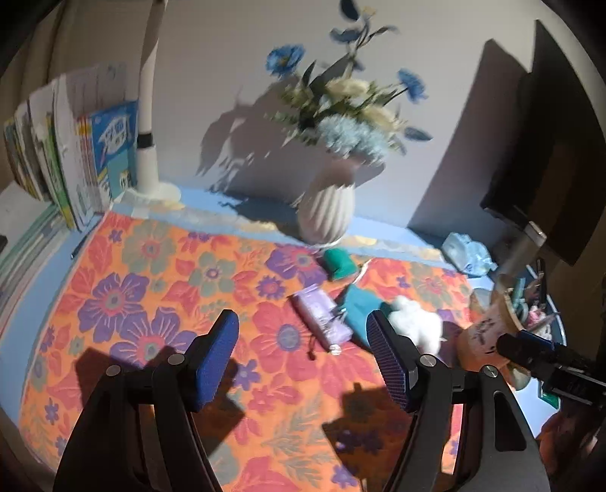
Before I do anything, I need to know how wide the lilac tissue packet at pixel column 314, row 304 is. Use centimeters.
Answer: 4.3 cm.
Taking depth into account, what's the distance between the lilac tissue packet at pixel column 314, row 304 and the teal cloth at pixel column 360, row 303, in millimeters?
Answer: 74 mm.
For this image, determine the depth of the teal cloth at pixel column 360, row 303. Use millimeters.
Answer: 312 mm.
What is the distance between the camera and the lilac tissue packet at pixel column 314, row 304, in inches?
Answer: 11.1 in.
